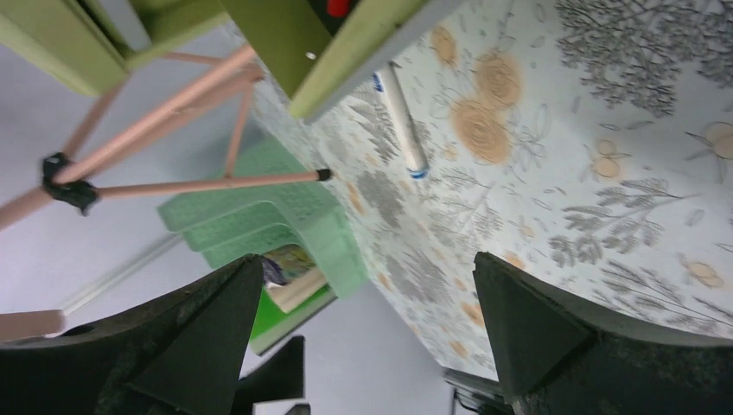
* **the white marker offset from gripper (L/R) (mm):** right by 14
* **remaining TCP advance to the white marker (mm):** 159
